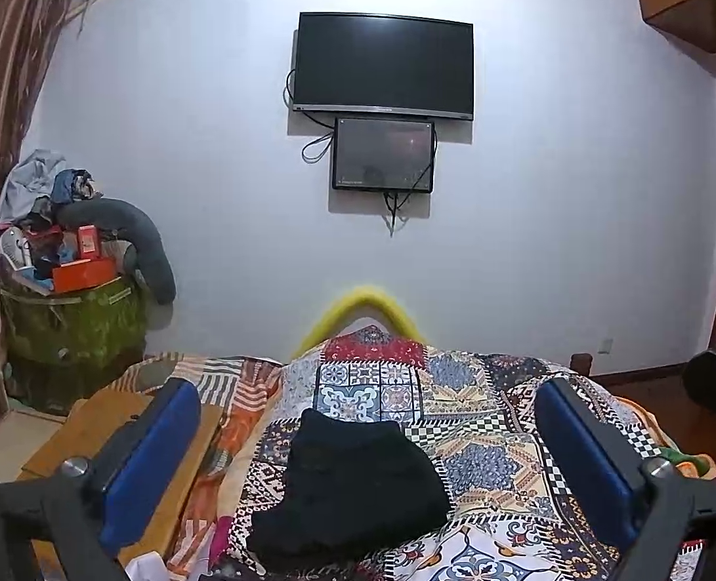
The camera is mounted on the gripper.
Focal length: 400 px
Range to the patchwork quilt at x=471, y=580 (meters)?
0.33 m

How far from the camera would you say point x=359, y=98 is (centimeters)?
144 cm

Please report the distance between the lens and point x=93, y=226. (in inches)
49 in

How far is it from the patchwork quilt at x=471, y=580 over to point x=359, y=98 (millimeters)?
1529 mm

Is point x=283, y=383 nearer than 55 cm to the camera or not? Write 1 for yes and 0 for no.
0

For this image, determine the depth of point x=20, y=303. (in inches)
46 in

